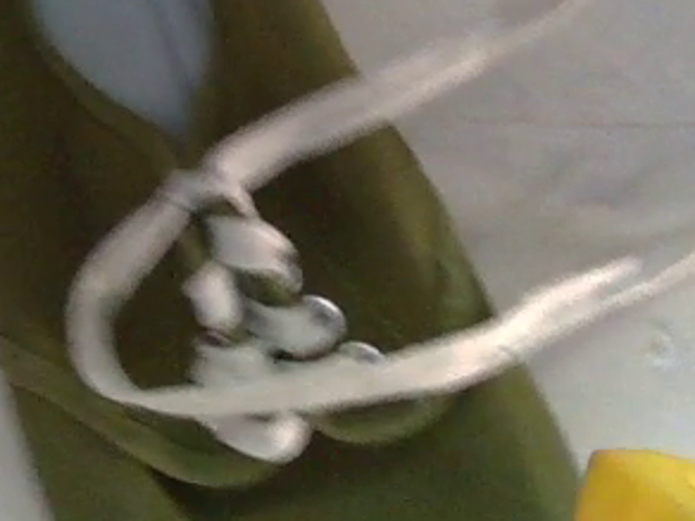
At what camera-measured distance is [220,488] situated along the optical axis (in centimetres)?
18.8

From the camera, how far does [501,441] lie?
190 mm

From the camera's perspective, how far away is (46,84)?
18.9 centimetres

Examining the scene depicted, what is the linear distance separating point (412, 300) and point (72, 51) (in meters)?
0.091

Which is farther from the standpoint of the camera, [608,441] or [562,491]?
[608,441]

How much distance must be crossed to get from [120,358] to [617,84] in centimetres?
13.4

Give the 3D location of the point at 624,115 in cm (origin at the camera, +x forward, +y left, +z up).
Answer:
(23.2, -6.4, 3.5)

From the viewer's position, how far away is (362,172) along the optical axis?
0.179 m

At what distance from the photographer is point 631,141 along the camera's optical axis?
0.761 feet

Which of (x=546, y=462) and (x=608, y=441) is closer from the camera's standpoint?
(x=546, y=462)

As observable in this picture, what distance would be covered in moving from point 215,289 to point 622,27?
0.414ft

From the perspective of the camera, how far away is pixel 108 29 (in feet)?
0.652

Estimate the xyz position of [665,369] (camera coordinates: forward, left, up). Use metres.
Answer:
(0.232, -0.070, -0.024)

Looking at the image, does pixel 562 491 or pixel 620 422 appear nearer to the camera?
pixel 562 491

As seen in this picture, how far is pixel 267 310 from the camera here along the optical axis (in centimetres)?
17.0

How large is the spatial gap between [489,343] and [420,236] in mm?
23

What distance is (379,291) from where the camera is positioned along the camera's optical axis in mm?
179
